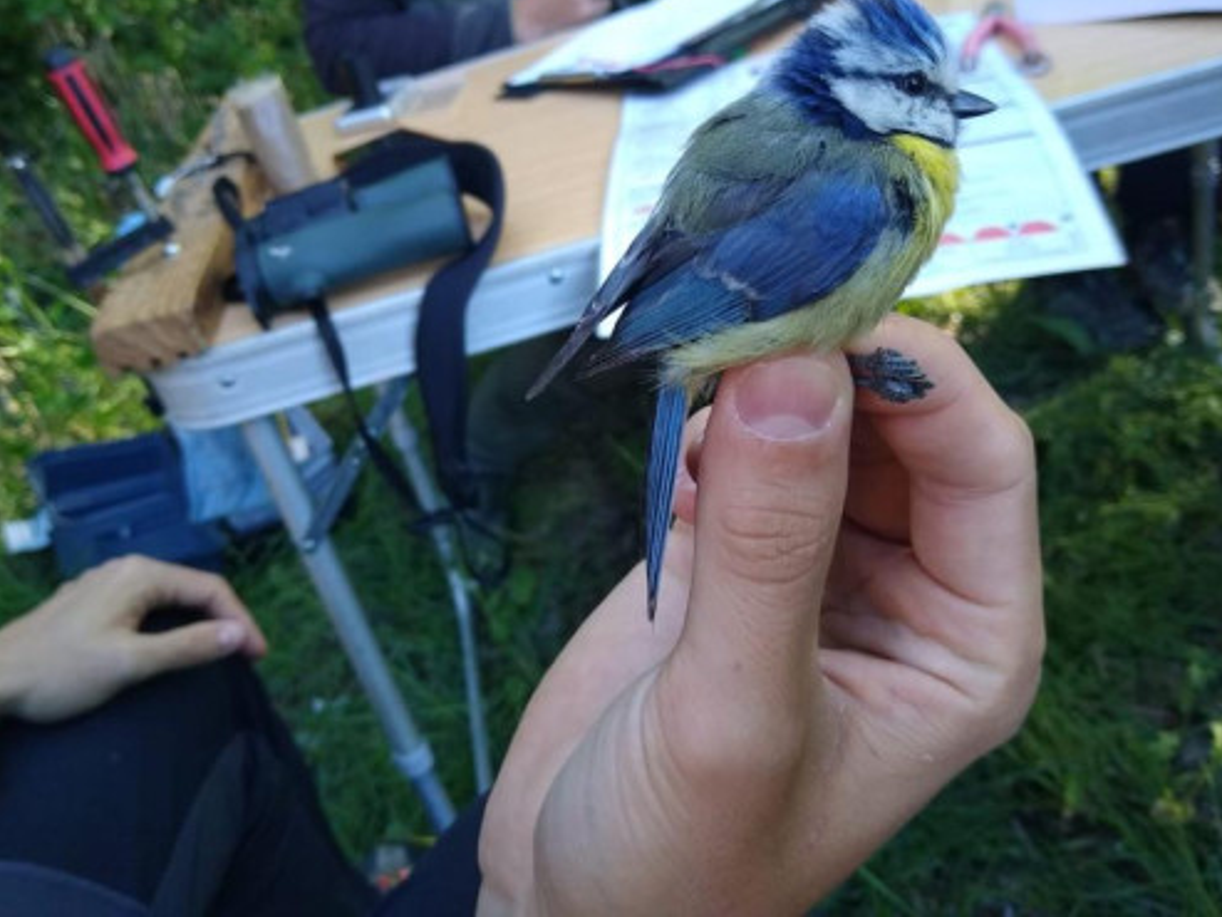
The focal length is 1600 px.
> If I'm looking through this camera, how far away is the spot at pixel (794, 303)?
Roughly 71.3 cm.
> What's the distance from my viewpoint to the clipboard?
The clipboard sits about 111.2 cm away.
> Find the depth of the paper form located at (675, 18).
121.1 cm or so.
